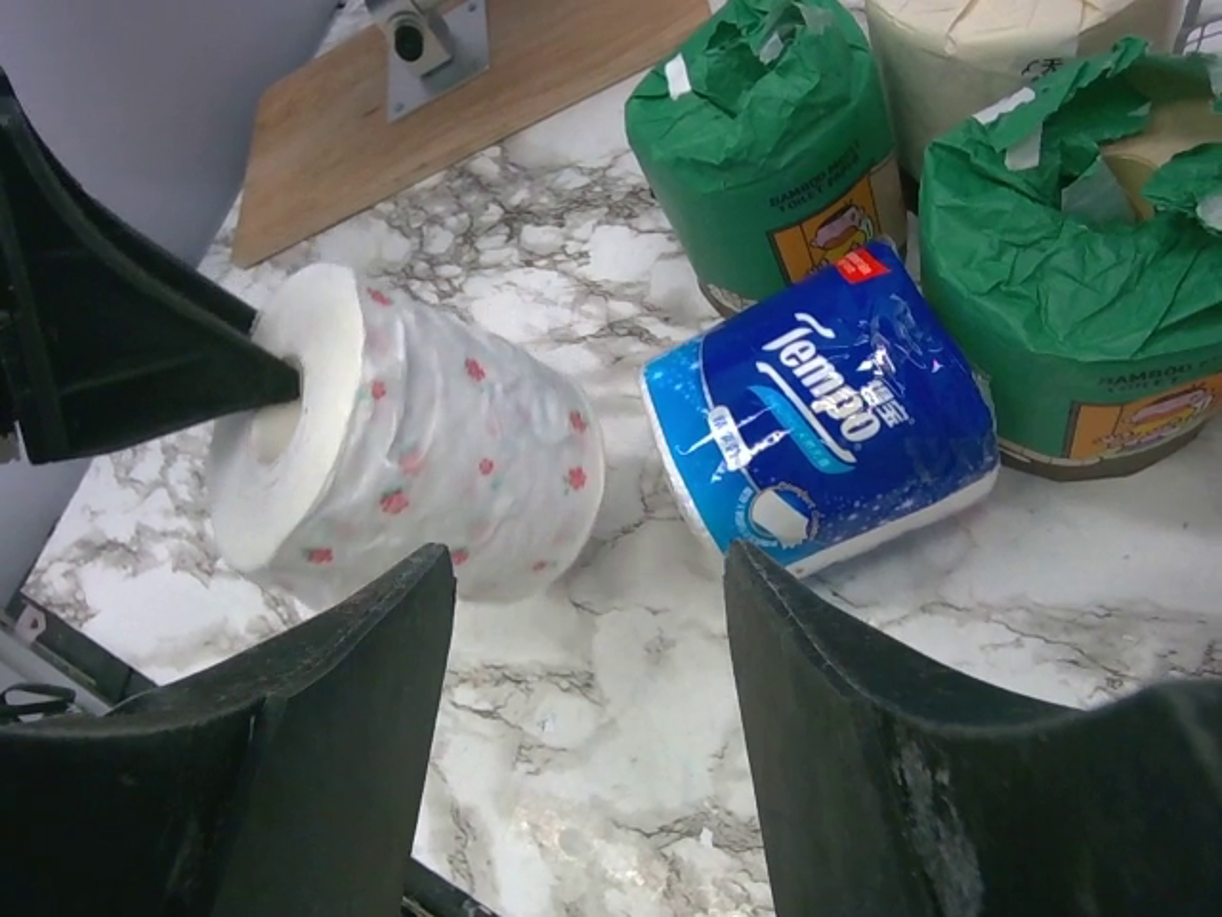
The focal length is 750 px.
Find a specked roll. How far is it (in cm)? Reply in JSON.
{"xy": [430, 440], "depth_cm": 24.4}
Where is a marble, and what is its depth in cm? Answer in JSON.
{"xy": [583, 709], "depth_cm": 36.8}
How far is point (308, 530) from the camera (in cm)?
23.3
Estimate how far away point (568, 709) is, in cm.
37.1
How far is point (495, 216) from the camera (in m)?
0.533
